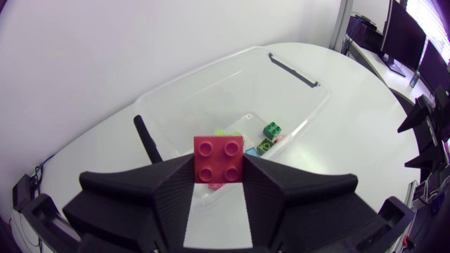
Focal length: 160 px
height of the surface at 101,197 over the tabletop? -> Its height is 28.4 cm.
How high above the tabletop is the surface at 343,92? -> Its height is 0.0 cm.
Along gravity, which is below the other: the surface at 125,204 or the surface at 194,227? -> The surface at 194,227 is lower.
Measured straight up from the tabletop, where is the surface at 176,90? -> It's 16.2 cm up.
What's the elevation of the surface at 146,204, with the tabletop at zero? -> Its height is 28.4 cm.
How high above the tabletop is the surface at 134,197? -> It's 28.7 cm up.
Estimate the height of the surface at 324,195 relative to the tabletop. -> It's 28.4 cm up.
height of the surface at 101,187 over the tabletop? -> Its height is 28.9 cm.
